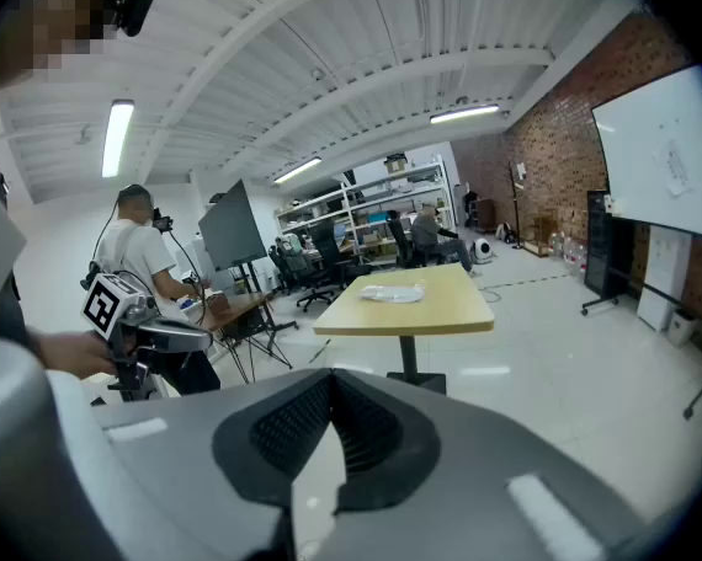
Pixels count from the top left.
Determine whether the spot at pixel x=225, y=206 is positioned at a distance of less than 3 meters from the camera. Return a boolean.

True

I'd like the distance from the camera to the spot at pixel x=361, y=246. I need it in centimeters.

Roughly 378.8 centimeters.

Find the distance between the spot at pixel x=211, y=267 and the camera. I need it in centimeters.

Roughly 212.2 centimeters.

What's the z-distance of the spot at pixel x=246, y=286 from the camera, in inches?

Roughly 77.9 inches.

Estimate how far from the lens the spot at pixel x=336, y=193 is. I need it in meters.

Roughly 3.543 meters.

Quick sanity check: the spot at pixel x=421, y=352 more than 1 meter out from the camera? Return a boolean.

True

